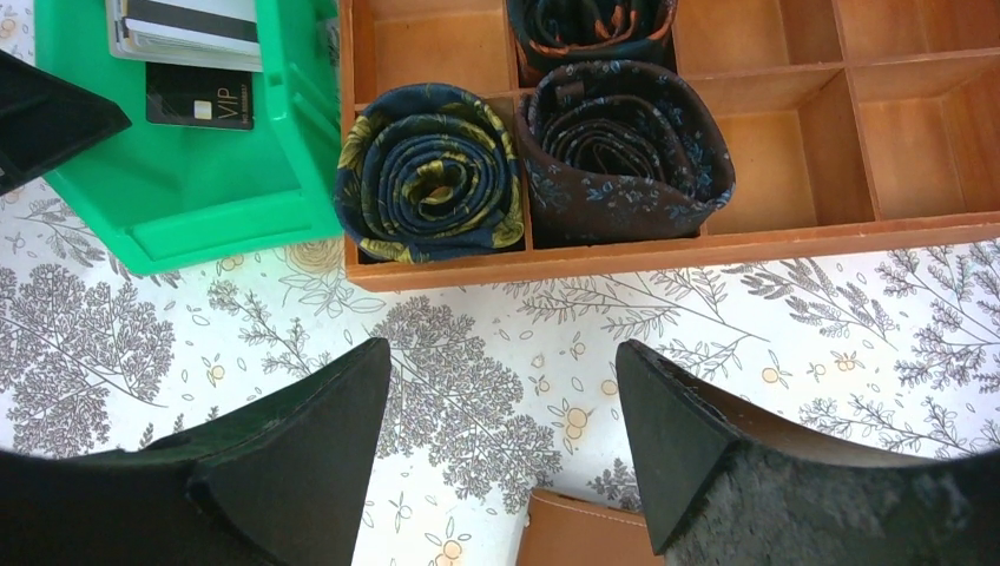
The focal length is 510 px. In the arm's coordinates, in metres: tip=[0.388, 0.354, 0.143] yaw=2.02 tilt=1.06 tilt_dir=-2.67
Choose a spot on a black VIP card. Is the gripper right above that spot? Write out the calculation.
Black VIP card: at (199, 97)
Spot straight below the gripper: (513, 366)
Offset right in the image ≈ -0.178 m
Offset up in the image ≈ 0.153 m
Image right, in the arm's axes = (cos(yaw), sin(yaw)) = (cos(2.02), sin(2.02)) = (-0.434, 0.901)
Image up, in the arm's axes = (-sin(yaw), cos(yaw)) = (-0.901, -0.434)
Move = offset right · image right + offset up · image up = -0.178 · (-0.434, 0.901) + 0.153 · (-0.901, -0.434) = (-0.061, -0.227) m
Goal = tip + move = (0.388, 0.354) + (-0.061, -0.227) = (0.327, 0.127) m
Length of the move = √((-0.061)² + (-0.227)²) = 0.235 m
Lined up (within 0.02 m)? 0.235 ≥ 0.02, so no
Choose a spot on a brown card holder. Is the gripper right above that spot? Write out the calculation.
Brown card holder: at (581, 533)
Spot straight below the gripper: (513, 366)
Offset right in the image ≈ 0.034 m
Offset up in the image ≈ -0.082 m
Image right, in the arm's axes = (cos(yaw), sin(yaw)) = (cos(2.02), sin(2.02)) = (-0.434, 0.901)
Image up, in the arm's axes = (-sin(yaw), cos(yaw)) = (-0.901, -0.434)
Move = offset right · image right + offset up · image up = 0.034 · (-0.434, 0.901) + (-0.082) · (-0.901, -0.434) = (0.059, 0.066) m
Goal = tip + move = (0.388, 0.354) + (0.059, 0.066) = (0.447, 0.420) m
Length of the move = √(0.059² + 0.066²) = 0.089 m
Lined up (within 0.02 m)? 0.089 ≥ 0.02, so no
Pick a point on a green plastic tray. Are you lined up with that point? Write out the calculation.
Green plastic tray: at (189, 195)
Spot straight below the gripper: (513, 366)
Offset right in the image ≈ -0.191 m
Offset up in the image ≈ 0.101 m
Image right, in the arm's axes = (cos(yaw), sin(yaw)) = (cos(2.02), sin(2.02)) = (-0.434, 0.901)
Image up, in the arm's axes = (-sin(yaw), cos(yaw)) = (-0.901, -0.434)
Move = offset right · image right + offset up · image up = -0.191 · (-0.434, 0.901) + 0.101 · (-0.901, -0.434) = (-0.008, -0.216) m
Goal = tip + move = (0.388, 0.354) + (-0.008, -0.216) = (0.380, 0.138) m
Length of the move = √((-0.008)² + (-0.216)²) = 0.216 m
Lined up (within 0.02 m)? 0.216 ≥ 0.02, so no
